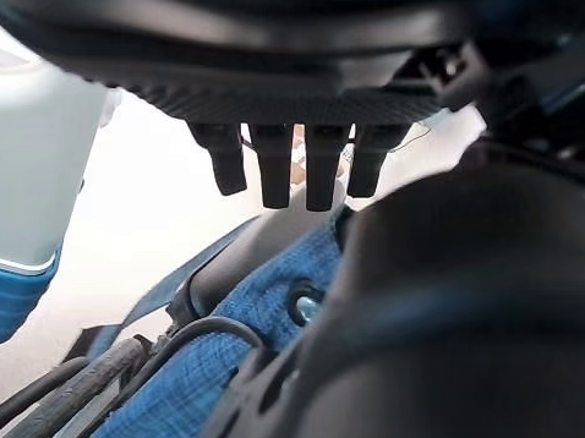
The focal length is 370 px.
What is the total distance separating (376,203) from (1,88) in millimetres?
211

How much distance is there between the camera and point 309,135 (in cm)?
10.8

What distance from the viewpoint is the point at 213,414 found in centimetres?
9.7

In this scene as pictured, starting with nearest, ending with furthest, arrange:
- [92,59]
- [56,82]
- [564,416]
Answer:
[564,416] → [92,59] → [56,82]

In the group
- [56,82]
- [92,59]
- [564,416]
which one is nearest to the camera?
[564,416]

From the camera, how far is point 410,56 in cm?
5.9

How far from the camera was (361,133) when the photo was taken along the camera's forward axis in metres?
0.108

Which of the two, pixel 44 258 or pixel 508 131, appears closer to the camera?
pixel 508 131

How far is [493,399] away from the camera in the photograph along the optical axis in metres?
0.041

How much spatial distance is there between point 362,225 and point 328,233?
8.1 centimetres

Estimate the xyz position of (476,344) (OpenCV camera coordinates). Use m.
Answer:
(0.023, 0.016, 0.045)

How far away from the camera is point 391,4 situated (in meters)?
0.051

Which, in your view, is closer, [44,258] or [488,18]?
[488,18]

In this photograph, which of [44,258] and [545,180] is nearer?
[545,180]

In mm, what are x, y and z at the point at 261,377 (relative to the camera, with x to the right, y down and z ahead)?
(-7, 33, 74)

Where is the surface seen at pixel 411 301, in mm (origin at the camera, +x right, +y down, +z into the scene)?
(17, 12, 51)

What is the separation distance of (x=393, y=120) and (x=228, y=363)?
11.0 centimetres

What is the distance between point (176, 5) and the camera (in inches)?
2.04

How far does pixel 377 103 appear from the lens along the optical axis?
0.236 ft

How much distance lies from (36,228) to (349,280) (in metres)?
0.248

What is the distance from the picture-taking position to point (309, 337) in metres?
0.061

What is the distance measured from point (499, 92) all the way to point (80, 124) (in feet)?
0.701

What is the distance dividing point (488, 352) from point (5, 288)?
308 mm
